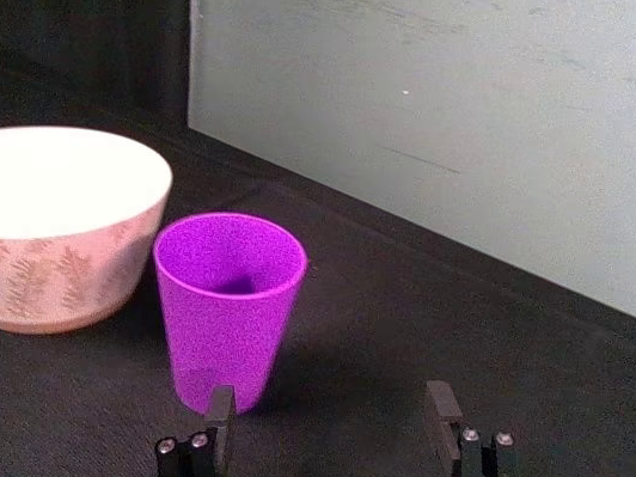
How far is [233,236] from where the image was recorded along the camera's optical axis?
0.770 ft

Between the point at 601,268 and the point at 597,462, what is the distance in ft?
1.52

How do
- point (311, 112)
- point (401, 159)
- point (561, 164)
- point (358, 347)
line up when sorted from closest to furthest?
point (358, 347) < point (561, 164) < point (401, 159) < point (311, 112)

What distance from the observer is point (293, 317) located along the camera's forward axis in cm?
30.1

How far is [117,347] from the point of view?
0.810ft

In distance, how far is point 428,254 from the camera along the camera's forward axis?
0.39 meters

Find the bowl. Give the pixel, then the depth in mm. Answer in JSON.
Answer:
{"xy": [43, 251], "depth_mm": 200}

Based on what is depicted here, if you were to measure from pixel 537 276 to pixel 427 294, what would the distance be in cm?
10.5

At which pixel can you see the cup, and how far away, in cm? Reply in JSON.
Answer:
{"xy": [231, 318], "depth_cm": 18.5}

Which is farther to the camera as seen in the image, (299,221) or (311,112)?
(311,112)

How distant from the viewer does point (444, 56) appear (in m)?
0.64

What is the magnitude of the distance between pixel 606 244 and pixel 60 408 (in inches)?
25.77

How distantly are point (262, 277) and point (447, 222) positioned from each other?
1.777ft

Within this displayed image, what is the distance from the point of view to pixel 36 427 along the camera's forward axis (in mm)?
202

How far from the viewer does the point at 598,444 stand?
0.26m

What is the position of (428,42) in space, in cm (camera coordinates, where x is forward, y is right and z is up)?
(64.5, 15.2, 27.0)

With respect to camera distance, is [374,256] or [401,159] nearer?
[374,256]

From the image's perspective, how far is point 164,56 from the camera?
80.4 centimetres

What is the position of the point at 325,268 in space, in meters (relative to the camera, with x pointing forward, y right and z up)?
(0.353, 0.006, -0.022)
